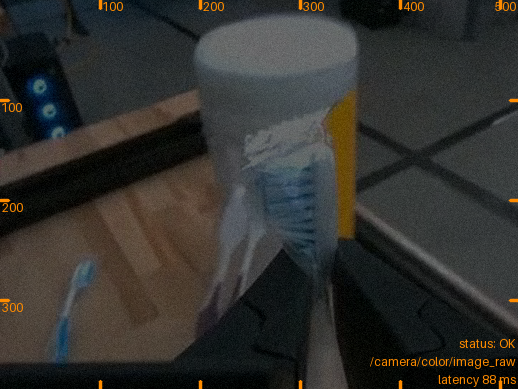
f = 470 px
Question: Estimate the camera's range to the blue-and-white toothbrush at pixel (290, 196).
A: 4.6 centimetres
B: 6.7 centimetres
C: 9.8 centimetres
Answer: C: 9.8 centimetres

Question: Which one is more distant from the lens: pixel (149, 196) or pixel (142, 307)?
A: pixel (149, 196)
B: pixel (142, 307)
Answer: A: pixel (149, 196)

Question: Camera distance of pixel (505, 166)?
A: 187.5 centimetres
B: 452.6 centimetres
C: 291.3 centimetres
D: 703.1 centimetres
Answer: A: 187.5 centimetres

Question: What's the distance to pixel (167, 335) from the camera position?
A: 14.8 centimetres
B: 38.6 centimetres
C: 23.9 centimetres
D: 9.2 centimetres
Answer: B: 38.6 centimetres

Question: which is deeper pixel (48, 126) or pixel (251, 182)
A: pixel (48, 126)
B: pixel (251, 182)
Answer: A: pixel (48, 126)

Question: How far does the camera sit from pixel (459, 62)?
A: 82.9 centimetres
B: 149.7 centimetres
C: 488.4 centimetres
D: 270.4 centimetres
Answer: D: 270.4 centimetres

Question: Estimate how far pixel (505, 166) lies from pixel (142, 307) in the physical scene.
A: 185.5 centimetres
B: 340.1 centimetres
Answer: A: 185.5 centimetres

